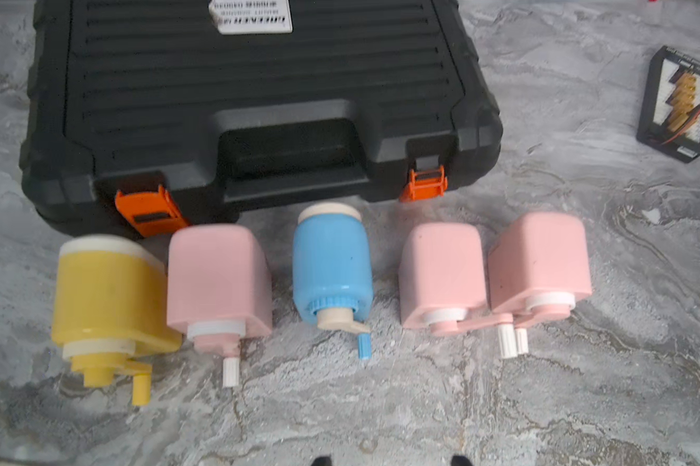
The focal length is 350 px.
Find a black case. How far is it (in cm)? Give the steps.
Pixel: (256, 91)
Edge pixels: (29, 111), (500, 111)
Apparent span = 500 - 29 = 471 px
Physical span ≈ 35.8 cm
Distance from the camera = focal length * physical span / apparent span = 350 * 35.8 / 471 = 26.6 cm
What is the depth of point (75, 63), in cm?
26.3
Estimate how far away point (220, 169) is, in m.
0.27
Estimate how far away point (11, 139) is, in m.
0.32
